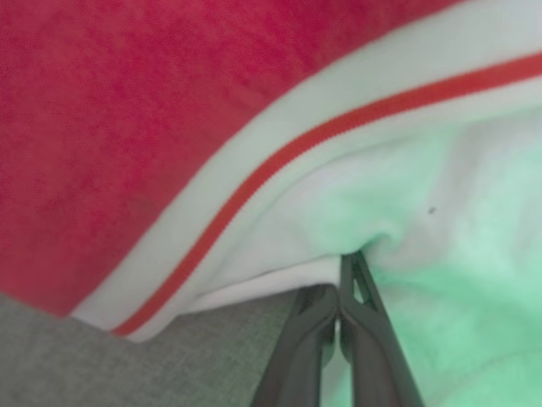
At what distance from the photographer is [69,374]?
8.9 cm

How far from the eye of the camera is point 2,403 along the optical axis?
0.298ft

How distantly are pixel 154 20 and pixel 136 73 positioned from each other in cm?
1.0

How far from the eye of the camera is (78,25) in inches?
2.64

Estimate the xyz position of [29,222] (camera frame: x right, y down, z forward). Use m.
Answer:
(-0.047, 0.004, 0.076)

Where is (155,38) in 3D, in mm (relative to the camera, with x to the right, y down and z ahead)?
(-21, -31, 68)

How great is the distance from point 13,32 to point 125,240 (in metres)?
0.043

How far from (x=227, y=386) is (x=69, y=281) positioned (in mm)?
44

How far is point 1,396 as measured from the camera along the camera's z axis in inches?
3.57

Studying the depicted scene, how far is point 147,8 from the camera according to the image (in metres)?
0.066

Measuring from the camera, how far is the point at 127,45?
68 millimetres

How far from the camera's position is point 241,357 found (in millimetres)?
90

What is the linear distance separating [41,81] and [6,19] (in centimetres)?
1.1

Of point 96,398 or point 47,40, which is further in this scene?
point 96,398

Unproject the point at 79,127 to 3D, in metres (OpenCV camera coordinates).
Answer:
(-0.036, -0.015, 0.073)

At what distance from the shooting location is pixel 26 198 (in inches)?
2.94

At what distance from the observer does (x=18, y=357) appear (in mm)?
89
